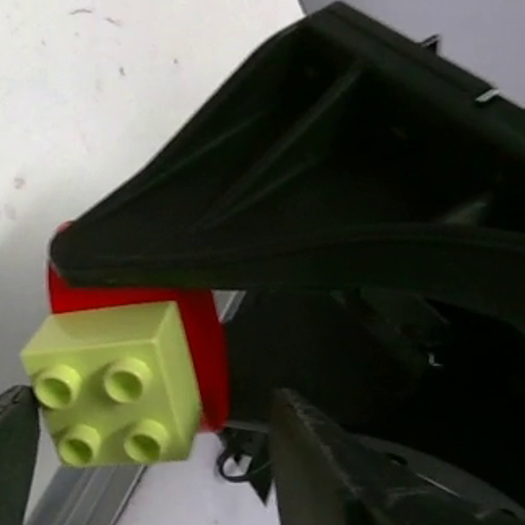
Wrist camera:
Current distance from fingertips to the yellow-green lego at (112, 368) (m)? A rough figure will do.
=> 0.02 m
